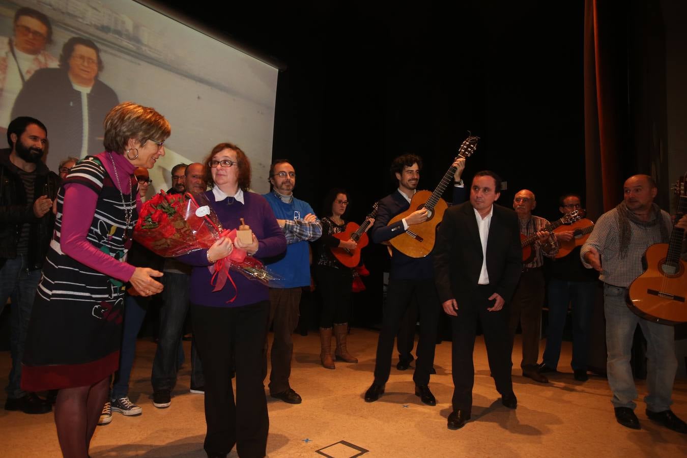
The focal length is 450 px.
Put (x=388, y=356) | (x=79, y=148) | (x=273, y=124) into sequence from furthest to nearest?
(x=273, y=124)
(x=79, y=148)
(x=388, y=356)

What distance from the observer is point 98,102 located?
13.9 feet

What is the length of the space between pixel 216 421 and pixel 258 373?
322 millimetres

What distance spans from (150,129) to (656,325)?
10.9 feet

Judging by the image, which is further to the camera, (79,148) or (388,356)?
(79,148)

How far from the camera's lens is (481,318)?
3.07 meters

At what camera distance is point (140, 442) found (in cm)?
253

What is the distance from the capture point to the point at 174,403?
10.6 feet

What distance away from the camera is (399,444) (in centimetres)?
259

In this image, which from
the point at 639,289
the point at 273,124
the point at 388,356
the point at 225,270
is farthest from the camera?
the point at 273,124

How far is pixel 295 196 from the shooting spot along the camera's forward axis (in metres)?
6.54

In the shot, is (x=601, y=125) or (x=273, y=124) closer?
(x=601, y=125)

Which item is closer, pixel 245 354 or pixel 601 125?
pixel 245 354

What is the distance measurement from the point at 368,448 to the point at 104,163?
6.51ft

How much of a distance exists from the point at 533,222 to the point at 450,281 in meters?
1.85

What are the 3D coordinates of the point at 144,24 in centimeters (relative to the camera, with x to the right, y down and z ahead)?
(-205, -211, 460)

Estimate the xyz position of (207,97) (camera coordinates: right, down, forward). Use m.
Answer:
(-1.56, -1.51, 5.14)

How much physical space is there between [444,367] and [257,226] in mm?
3079

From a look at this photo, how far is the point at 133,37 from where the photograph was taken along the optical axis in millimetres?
4484

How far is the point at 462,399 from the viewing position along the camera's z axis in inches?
115

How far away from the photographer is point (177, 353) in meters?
3.59

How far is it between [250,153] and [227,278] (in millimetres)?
3745

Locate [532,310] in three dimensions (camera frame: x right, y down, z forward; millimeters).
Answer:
(1830, 788, 4336)
